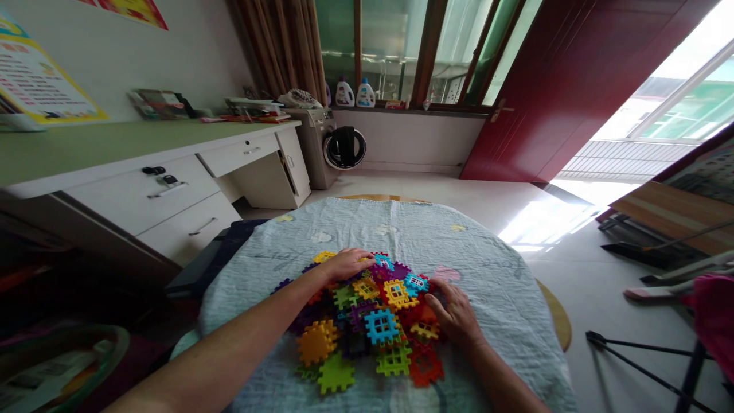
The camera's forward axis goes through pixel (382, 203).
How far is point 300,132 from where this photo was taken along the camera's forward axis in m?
1.301

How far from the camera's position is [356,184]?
200.1 centimetres

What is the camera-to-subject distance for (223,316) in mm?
332

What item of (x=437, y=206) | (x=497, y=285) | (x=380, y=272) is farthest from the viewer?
(x=437, y=206)

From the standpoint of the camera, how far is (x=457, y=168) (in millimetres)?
2421

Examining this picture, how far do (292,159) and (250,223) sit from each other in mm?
772

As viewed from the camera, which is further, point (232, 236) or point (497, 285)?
point (232, 236)

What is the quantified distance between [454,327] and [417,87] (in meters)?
2.353

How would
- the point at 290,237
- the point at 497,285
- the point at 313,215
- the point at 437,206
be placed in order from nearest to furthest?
the point at 497,285
the point at 290,237
the point at 313,215
the point at 437,206

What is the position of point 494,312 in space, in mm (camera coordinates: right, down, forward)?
(239, 309, 379)

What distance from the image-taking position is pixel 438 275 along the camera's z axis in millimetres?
454

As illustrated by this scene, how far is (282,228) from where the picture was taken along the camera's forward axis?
0.568 metres

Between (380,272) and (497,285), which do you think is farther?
(497,285)

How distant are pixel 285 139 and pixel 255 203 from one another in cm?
72.1

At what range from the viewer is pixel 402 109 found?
1.906 metres

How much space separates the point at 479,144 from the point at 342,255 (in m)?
2.166

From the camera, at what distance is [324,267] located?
1.096 ft

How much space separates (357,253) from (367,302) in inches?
4.75

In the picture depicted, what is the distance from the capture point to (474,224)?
2.184ft

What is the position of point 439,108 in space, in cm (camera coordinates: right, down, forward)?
(61.8, -136.7, 191.4)

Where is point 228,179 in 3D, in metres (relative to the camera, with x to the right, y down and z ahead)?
(-1.049, -0.223, 1.211)

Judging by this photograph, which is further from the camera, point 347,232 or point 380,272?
point 347,232

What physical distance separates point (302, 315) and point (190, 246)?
1.820 ft
